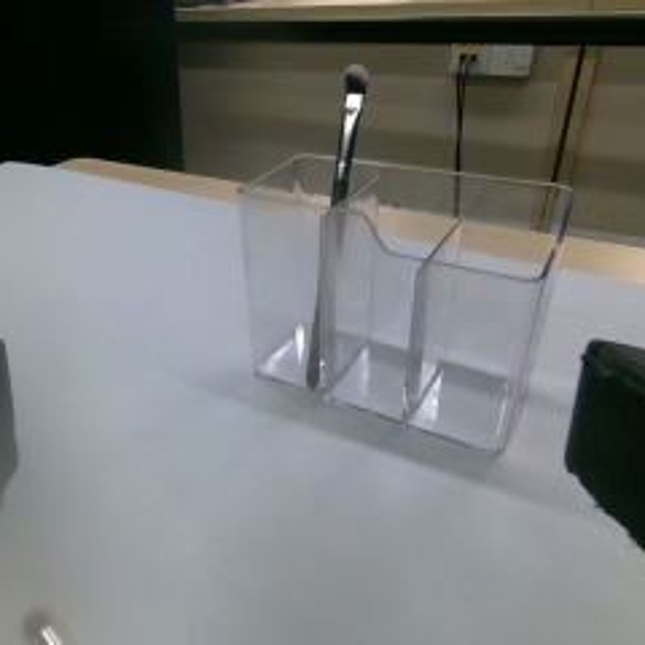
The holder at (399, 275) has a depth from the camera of 9.0 inches.
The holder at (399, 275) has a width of 4.9 inches.
